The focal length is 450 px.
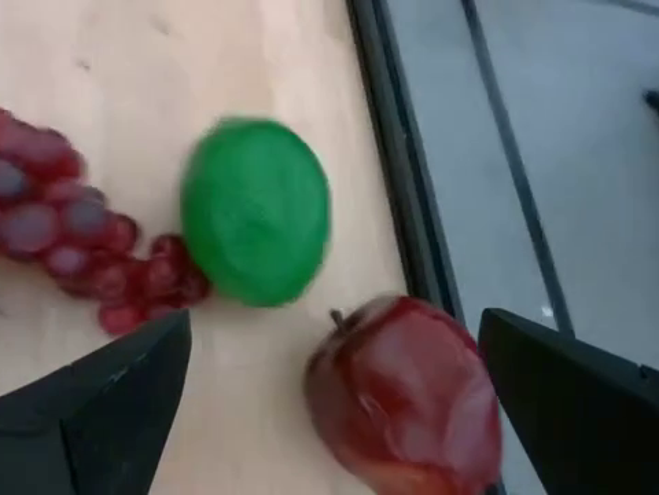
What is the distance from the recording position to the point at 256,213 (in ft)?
0.567

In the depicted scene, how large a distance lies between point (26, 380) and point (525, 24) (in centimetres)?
223.6

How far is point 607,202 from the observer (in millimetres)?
1781

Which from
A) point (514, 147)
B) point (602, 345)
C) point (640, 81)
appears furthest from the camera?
point (640, 81)

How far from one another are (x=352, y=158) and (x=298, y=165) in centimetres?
9.7

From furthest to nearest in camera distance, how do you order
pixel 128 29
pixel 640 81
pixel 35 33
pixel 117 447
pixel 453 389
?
pixel 640 81 > pixel 128 29 > pixel 35 33 > pixel 453 389 > pixel 117 447

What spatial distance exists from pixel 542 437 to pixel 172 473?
15.6 cm

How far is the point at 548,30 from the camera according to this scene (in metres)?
1.992

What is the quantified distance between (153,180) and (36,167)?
0.212ft

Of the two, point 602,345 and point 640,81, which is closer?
point 602,345

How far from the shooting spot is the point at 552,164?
5.641 ft

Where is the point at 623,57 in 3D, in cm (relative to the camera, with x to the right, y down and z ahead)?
(136.0, -88.3, 216.8)

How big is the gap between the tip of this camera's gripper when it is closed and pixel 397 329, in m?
0.076

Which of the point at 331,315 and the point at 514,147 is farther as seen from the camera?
the point at 514,147

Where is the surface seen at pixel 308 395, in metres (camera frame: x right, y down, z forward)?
(-0.010, 0.067, 0.202)

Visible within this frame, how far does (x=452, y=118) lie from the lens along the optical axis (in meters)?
1.565

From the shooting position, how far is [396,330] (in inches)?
7.06

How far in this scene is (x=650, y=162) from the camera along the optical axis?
77.77 inches

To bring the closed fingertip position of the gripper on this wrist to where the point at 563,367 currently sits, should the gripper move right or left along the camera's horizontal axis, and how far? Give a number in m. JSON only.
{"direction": "right", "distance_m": 0.040}

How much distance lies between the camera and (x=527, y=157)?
5.491ft

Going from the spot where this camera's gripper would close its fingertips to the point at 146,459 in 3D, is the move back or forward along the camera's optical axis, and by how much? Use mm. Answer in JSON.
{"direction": "back", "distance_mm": 30}

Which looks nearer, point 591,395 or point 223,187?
point 591,395

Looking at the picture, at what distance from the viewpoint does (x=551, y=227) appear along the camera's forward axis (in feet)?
5.283

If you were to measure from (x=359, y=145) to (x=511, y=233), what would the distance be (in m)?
1.370

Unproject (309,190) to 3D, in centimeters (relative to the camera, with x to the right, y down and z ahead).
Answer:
(-0.9, -2.4, 18.4)

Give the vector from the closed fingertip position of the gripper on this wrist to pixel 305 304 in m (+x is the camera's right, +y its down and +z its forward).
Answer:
(-0.014, 0.011, 0.123)

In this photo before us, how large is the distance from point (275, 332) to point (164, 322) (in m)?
0.131
